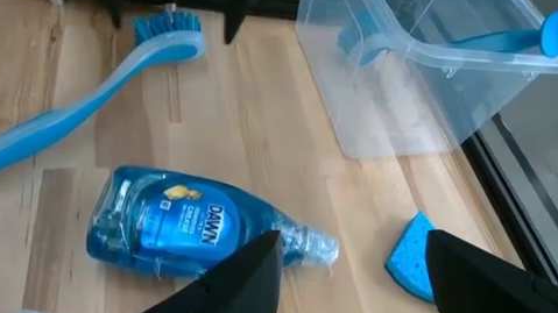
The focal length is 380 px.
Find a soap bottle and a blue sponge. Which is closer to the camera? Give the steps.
Soap bottle: at (175, 219), depth ≈ 24.6 cm
Blue sponge: at (405, 261), depth ≈ 31.5 cm
Comparison: 24.6 < 31.5
Closer: soap bottle
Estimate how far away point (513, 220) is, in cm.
39.0
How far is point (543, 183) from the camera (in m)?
1.922
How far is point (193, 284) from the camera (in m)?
0.072
